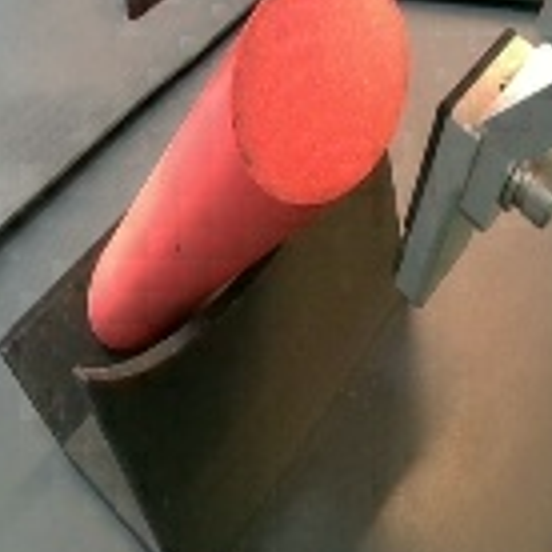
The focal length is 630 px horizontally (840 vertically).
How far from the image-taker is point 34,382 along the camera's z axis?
239 millimetres

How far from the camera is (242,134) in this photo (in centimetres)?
12.1

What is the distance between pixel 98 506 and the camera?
0.23 metres

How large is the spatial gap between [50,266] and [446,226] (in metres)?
0.26

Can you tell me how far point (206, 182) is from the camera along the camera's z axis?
0.14 m

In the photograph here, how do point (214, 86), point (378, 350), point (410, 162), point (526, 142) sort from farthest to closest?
1. point (410, 162)
2. point (378, 350)
3. point (214, 86)
4. point (526, 142)

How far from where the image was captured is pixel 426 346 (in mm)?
230

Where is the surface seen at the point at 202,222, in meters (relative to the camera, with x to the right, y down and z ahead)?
(-0.017, -0.010, 0.145)

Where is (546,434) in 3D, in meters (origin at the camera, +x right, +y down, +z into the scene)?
(0.082, 0.036, 0.197)

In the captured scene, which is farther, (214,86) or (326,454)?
(326,454)

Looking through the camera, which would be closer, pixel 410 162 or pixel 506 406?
pixel 506 406

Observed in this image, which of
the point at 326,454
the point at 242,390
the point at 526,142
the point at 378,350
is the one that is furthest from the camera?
the point at 378,350

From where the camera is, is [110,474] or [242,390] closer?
[242,390]

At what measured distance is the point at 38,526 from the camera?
0.23 meters

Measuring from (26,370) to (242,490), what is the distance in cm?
9.8

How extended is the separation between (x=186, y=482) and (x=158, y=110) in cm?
26.6

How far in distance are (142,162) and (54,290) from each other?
0.434ft

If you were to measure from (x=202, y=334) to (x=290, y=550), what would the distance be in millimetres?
62

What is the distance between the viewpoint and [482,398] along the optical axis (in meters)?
0.21

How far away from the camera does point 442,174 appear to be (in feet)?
0.38

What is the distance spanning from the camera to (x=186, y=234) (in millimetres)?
153

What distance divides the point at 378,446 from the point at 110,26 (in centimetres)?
30.1

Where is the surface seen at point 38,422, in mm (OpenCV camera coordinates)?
(-101, 46, 262)
